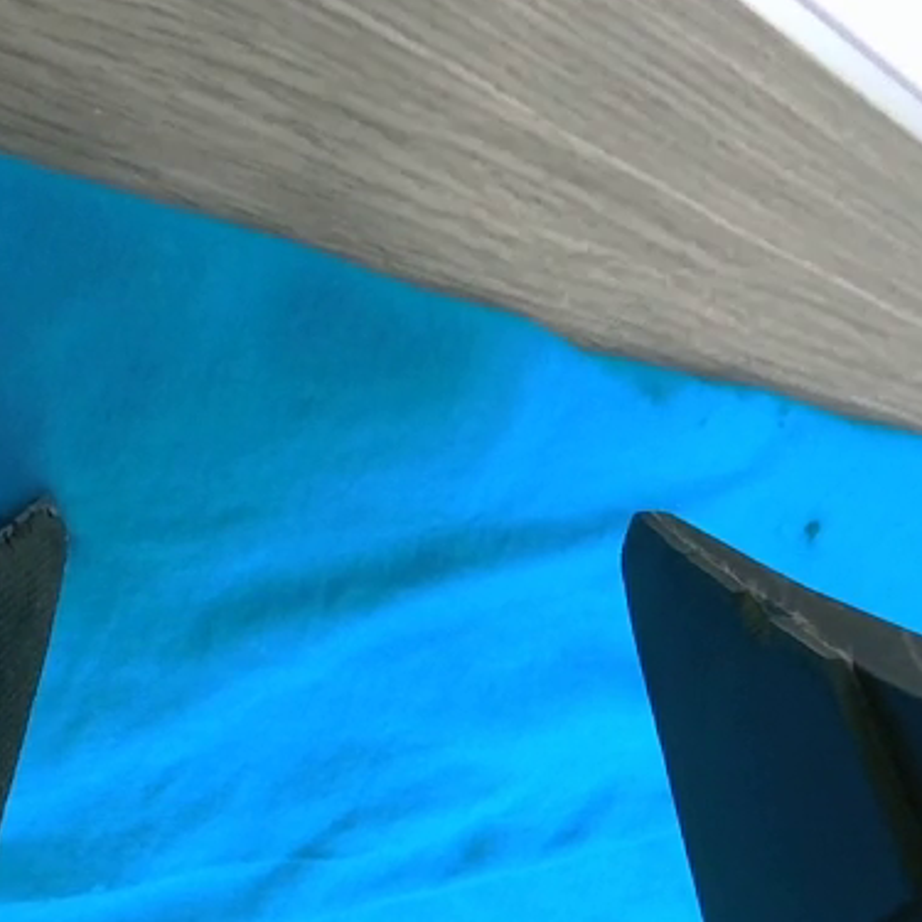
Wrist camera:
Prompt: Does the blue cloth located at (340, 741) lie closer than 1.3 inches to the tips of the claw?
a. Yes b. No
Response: b.

